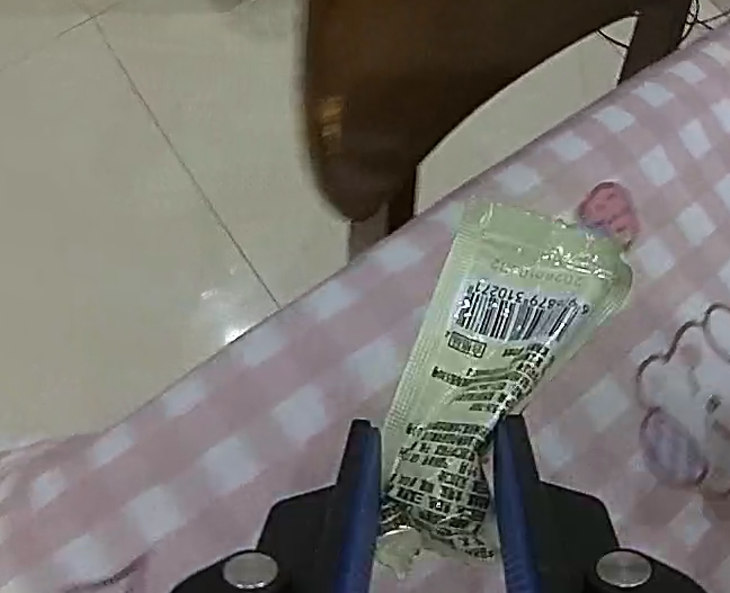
### please estimate depth for the point at (88, 200)
Answer in centimeters. Leave out the unit.
95.2

### What depth would a depth sensor at the camera report for the point at (266, 145) (centimeters)? Leave out the unit.
101.5

### Which of the point at (612, 413) or the point at (425, 452) is the shorter distance from the camera?
point at (425, 452)

### Determine the distance from the point at (466, 405) to the pale green snack wrapper at (501, 360). Answer in centimeters. Leave out the unit.
1.1

### Say the depth of the pale green snack wrapper at (501, 360). Answer in centimeters. Leave out the unit.
12.8

### Calculate the distance from the point at (266, 145) to the point at (425, 452). Answer in centimeters. Leave out the unit.
93.3

### What's the depth of the point at (466, 405) in this frame (centimeters)? Leave out the unit.
13.0

